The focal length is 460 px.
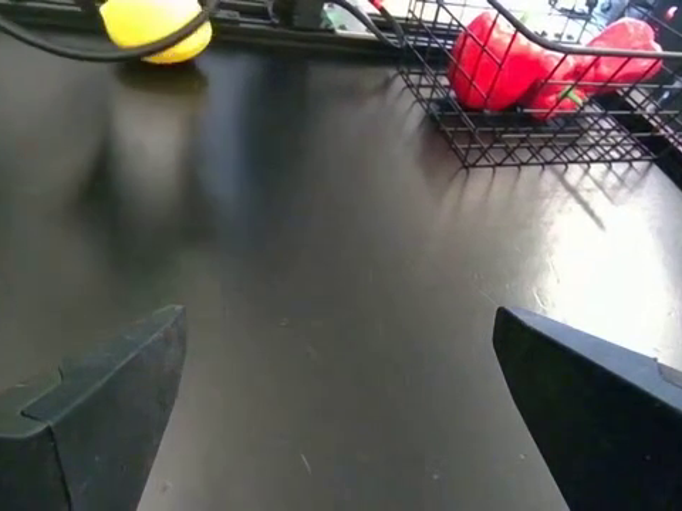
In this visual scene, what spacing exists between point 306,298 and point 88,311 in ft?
0.391

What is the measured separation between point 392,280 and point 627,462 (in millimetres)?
229

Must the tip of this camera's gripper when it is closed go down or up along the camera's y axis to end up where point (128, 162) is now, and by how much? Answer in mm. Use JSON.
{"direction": "up", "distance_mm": 84}

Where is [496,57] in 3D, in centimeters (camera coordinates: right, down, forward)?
(13.6, -17.4, 41.5)

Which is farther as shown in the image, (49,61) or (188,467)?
(49,61)

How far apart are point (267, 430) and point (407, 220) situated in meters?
0.182

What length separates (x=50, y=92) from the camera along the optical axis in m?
0.346

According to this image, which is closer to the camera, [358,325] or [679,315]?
[358,325]

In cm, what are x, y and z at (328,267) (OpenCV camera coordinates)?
(-0.8, 0.8, 29.6)

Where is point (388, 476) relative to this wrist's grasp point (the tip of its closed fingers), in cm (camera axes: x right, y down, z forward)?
(1.8, 8.6, 11.2)

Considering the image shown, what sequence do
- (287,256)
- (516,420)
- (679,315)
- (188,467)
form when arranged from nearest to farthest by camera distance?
1. (188,467)
2. (516,420)
3. (287,256)
4. (679,315)

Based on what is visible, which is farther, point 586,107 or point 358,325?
point 586,107

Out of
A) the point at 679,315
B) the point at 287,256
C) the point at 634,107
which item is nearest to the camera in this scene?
the point at 287,256

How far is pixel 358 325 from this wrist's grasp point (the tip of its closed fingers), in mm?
165

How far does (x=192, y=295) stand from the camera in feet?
0.852

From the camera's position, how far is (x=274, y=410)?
22.9 cm

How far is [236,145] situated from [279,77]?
0.377 ft

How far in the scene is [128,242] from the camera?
273 mm

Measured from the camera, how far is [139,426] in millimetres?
81

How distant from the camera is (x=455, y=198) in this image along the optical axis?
37.1 centimetres

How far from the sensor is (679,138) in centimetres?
48.5

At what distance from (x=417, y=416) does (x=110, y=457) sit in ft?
0.645

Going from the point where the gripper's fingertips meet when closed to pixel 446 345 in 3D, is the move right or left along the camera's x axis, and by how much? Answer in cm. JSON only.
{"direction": "right", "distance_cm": 5.8}

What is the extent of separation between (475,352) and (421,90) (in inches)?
11.61

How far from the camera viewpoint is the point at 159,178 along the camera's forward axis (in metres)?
0.313

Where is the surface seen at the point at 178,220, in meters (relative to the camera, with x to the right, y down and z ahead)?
(-0.104, -0.022, 0.292)

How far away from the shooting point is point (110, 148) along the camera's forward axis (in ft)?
1.052
